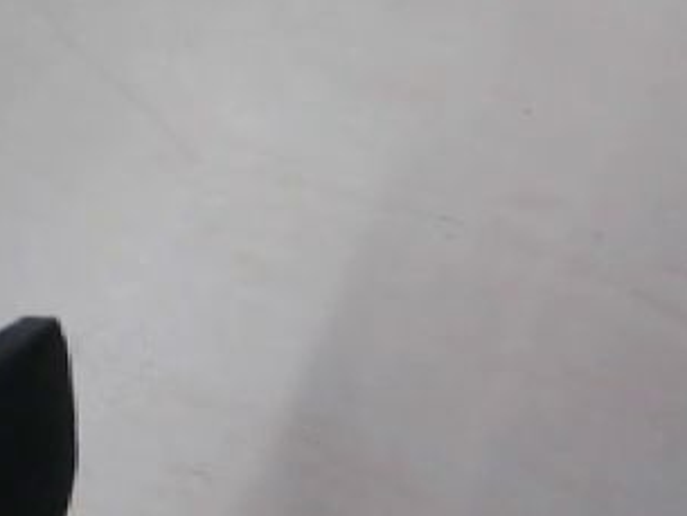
Range to the spot at pixel (417, 12)?

About 209 millimetres.

Length of the straight line joining the spot at pixel (417, 12) and the spot at pixel (275, 399)?

About 77 millimetres.

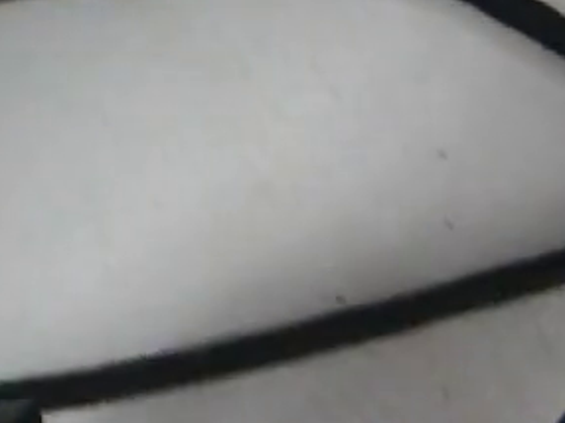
Range to the spot at pixel (388, 253)?

About 191 millimetres.

Length of the straight line joining the spot at pixel (388, 253) and the spot at pixel (405, 198)?

About 11 millimetres.

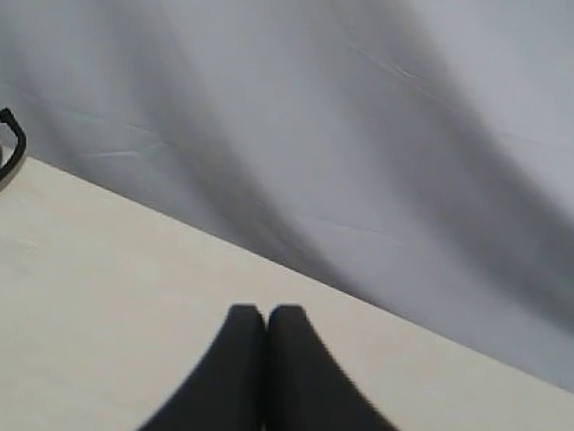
Range to the spot at pixel (530, 366)?

About 964 millimetres.

Length of the straight line joining the spot at pixel (298, 22) and the spot at pixel (283, 108)?

About 110 millimetres.

